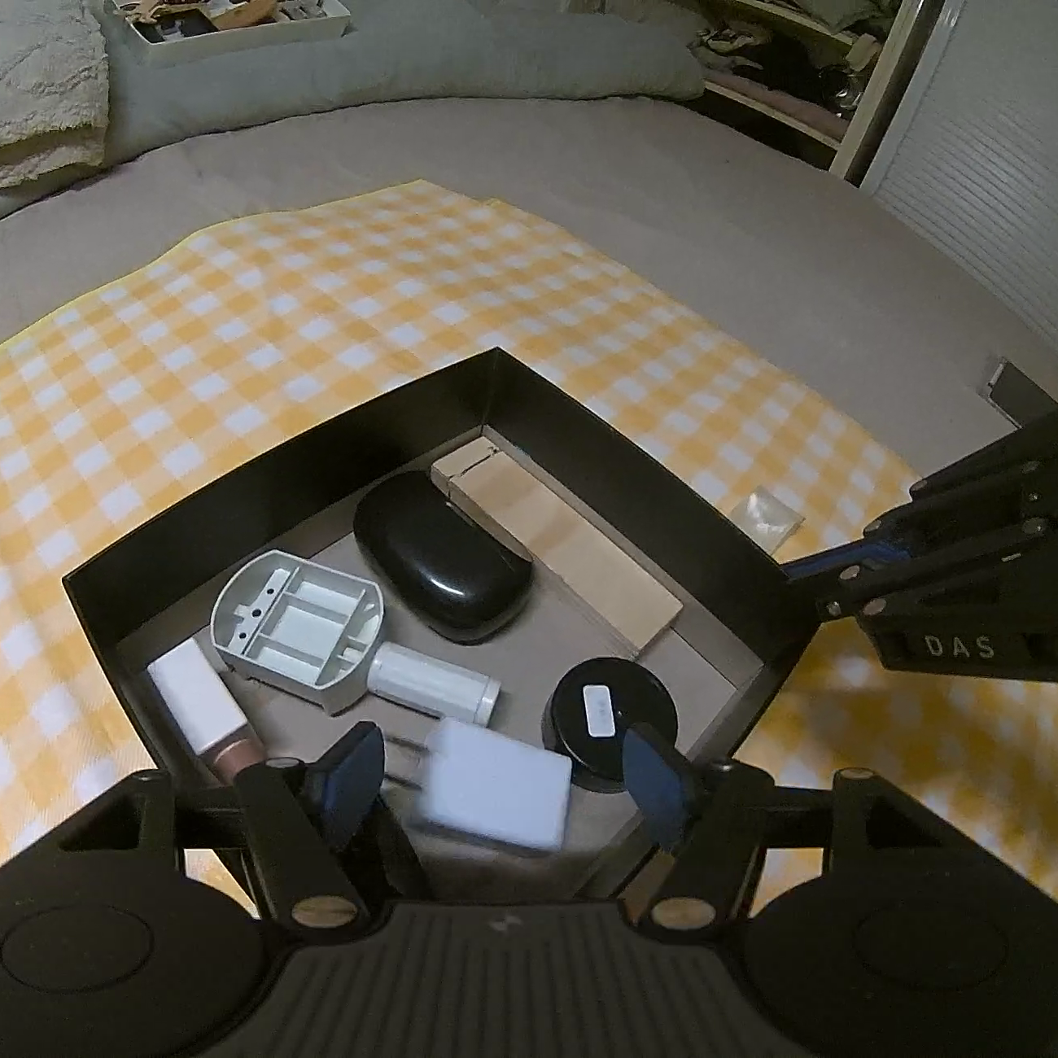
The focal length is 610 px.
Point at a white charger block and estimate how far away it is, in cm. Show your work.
Position in the image: (494, 788)
Edges: (422, 767), (567, 804)
Size in the image = √((567 − 422)² + (804 − 767)²) = 150 px
Physical size ≈ 4.9 cm
Depth = focal length × physical size ÷ size in the image = 610 × 4.9 ÷ 150 = 19.9 cm
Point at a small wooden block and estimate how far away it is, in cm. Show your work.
Position in the image: (498, 494)
Edges: (468, 466), (661, 632)
Size in the image = √((661 − 468)² + (632 − 466)²) = 255 px
Physical size ≈ 11.3 cm
Depth = focal length × physical size ÷ size in the image = 610 × 11.3 ÷ 255 = 27.0 cm
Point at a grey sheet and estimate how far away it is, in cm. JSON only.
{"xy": [779, 251], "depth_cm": 60.1}
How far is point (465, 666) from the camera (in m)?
0.238
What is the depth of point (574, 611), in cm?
26.2
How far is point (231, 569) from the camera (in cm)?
21.9
